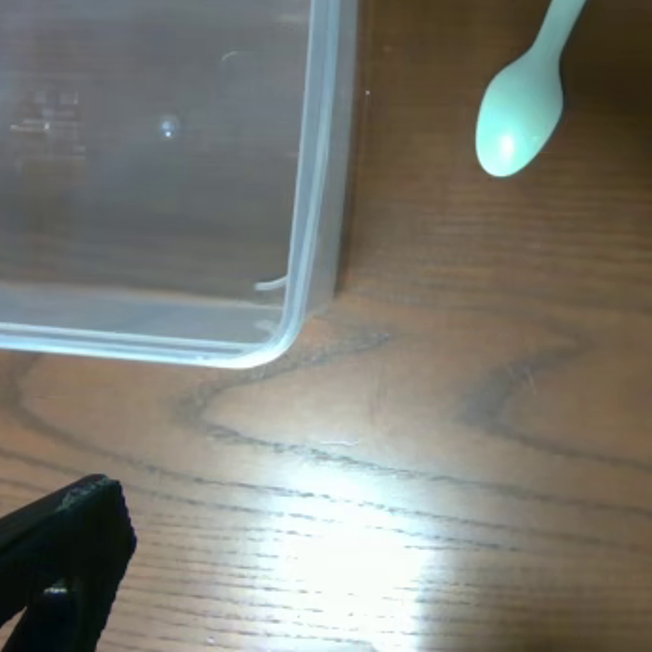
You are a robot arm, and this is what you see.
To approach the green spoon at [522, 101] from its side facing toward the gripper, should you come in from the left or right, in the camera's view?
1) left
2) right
1

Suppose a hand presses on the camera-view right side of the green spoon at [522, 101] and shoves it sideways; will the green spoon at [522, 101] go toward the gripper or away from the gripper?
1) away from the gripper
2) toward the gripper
2

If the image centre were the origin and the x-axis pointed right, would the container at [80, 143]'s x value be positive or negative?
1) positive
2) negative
2

